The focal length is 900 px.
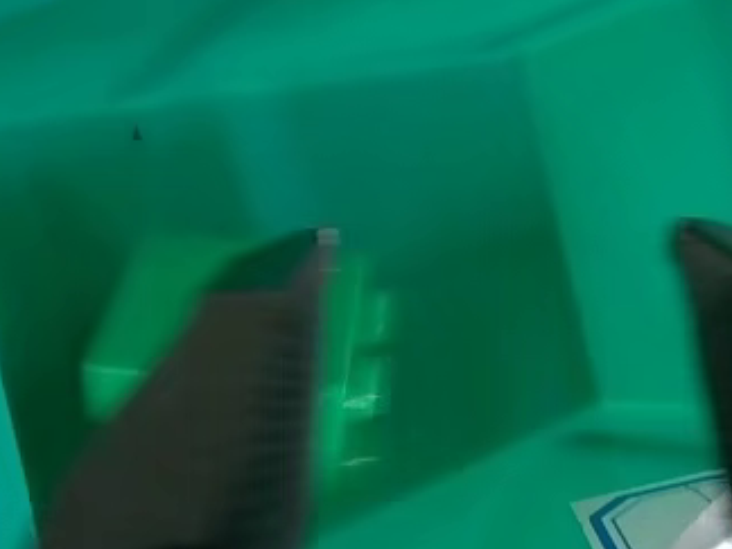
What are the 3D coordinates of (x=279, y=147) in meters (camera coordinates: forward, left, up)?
(0.212, 0.020, 0.030)

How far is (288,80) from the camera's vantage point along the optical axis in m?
0.209

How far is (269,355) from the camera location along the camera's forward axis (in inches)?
2.94

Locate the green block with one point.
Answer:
[157, 308]

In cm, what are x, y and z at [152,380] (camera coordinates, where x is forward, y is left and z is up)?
(7.3, 1.7, -0.8)

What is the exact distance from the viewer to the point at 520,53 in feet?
0.825

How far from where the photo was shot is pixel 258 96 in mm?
208

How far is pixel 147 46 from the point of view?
142mm

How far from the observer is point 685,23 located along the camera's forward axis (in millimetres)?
209

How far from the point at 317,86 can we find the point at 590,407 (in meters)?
0.125

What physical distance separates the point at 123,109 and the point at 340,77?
0.184ft

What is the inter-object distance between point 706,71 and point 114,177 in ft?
0.459

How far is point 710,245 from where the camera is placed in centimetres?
9.0

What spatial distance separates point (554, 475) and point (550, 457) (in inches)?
0.42

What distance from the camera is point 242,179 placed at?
206 mm
